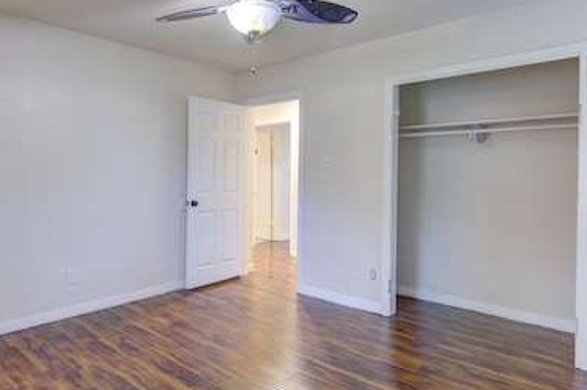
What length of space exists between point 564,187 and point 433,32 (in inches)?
65.5

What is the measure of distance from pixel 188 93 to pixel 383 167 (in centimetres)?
220

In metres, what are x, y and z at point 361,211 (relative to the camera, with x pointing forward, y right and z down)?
(4.12, 0.60, 0.14)

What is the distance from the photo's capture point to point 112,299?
151 inches

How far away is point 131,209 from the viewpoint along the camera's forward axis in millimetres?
3985

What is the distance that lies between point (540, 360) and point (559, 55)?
6.85ft

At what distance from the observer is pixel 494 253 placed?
4.16 m

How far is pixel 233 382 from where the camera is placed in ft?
8.47

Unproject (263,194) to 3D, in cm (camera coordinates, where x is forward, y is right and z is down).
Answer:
(810, -62, -3)

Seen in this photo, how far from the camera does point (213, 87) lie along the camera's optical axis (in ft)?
15.7

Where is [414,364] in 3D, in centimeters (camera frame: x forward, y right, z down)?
(302, 78, 112)

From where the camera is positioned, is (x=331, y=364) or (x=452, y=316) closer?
(x=331, y=364)

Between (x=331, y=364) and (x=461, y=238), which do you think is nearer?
(x=331, y=364)

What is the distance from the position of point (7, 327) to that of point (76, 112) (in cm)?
184

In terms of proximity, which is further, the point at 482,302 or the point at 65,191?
the point at 482,302

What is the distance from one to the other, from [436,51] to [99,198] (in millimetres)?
3198

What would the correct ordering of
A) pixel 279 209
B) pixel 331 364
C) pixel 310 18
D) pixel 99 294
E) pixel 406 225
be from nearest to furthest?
pixel 310 18
pixel 331 364
pixel 99 294
pixel 406 225
pixel 279 209

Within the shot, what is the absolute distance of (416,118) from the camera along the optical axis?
456 cm

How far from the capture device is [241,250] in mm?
5092

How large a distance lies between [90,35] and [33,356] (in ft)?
8.69

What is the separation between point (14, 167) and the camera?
3073 mm

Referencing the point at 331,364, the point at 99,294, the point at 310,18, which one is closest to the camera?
the point at 310,18

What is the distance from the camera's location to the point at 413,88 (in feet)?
15.0
